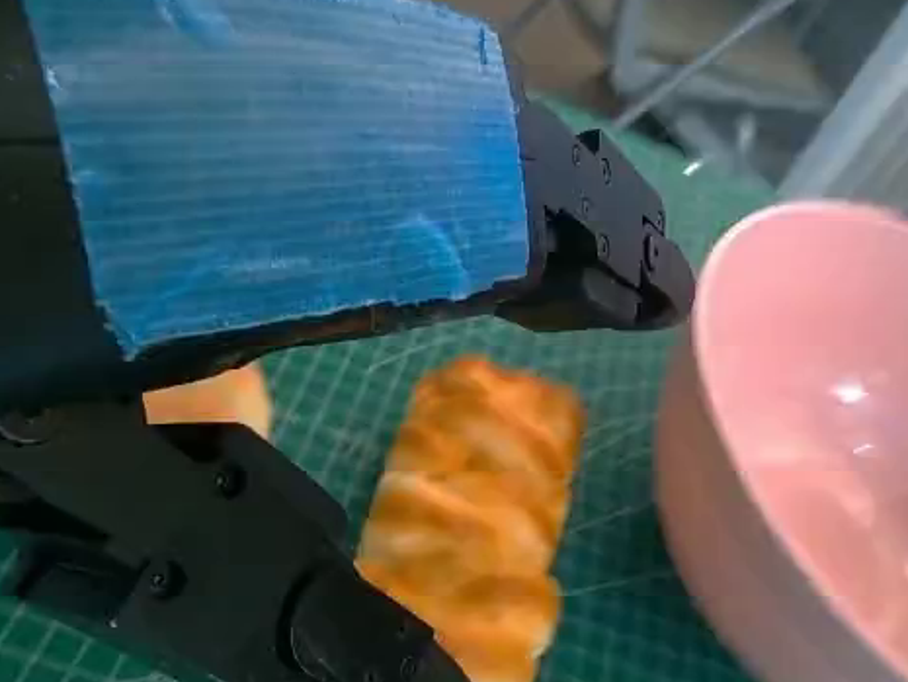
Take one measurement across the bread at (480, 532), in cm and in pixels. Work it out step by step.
Actual size ≈ 5.5 cm
Opposite edges: (374, 496), (555, 557)
Size in the image = √((555 − 374)² + (557 − 496)²) = 191 px
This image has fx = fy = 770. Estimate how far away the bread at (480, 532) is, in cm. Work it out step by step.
Distance = focal length × actual size / size in the image = 770 × 5.5 / 191 = 22.2 cm
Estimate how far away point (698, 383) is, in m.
0.207
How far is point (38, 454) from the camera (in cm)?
6.6
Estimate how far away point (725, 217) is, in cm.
42.8
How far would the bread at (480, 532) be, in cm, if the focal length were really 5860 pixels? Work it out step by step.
Distance = focal length × actual size / size in the image = 5860 × 5.5 / 191 = 168.7 cm
